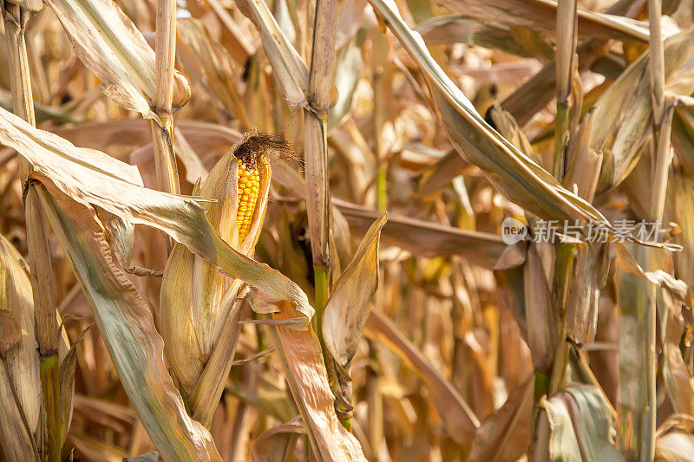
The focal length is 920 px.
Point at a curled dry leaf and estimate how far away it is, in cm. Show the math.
Location: (311, 390)
Edge pixels: (282, 302), (341, 459)
Apparent span = √((341 − 282)² + (459 − 302)²) = 168 px
True span ≈ 14.8 cm
Distance from the camera = focal length × true span / apparent span = 920 × 14.8 / 168 = 81.0 cm
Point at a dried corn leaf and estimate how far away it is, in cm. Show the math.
Location: (428, 235)
Edge pixels: (332, 200), (500, 254)
Apparent span = √((500 − 332)² + (254 − 200)²) = 176 px
True span ≈ 21.8 cm
Distance from the camera = focal length × true span / apparent span = 920 × 21.8 / 176 = 114.0 cm
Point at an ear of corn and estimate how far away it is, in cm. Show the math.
Location: (201, 278)
Edge pixels: (191, 406), (253, 130)
Apparent span = √((253 − 191)² + (406 − 130)²) = 283 px
True span ≈ 24.1 cm
Distance from the camera = focal length × true span / apparent span = 920 × 24.1 / 283 = 78.3 cm
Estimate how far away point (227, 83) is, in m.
1.184
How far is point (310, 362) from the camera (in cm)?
81.6
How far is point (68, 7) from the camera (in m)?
0.797
